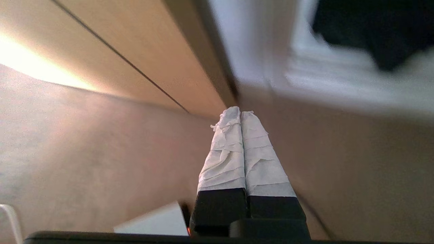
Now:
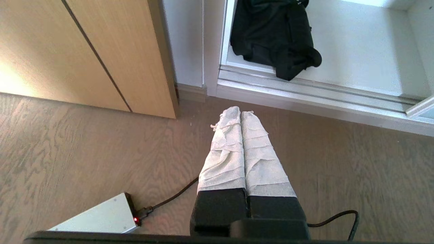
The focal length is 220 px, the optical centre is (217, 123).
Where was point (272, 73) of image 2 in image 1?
[368, 61]
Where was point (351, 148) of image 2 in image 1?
out of view
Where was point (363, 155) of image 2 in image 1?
out of view
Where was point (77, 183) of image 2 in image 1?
[139, 182]
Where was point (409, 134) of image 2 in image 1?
out of view
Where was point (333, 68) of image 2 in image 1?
out of view
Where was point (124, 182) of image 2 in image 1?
[180, 187]
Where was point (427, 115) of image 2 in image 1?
out of view
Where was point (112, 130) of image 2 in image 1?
[168, 129]
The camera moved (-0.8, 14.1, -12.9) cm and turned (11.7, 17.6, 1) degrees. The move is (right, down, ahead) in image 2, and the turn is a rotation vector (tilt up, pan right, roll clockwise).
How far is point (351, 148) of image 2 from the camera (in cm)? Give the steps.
Same point in image 1: out of view, so can't triangulate
Estimated depth ≈ 78.7 cm
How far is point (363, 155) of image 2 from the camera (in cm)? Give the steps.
Same point in image 1: out of view, so can't triangulate
Estimated depth ≈ 78.0 cm
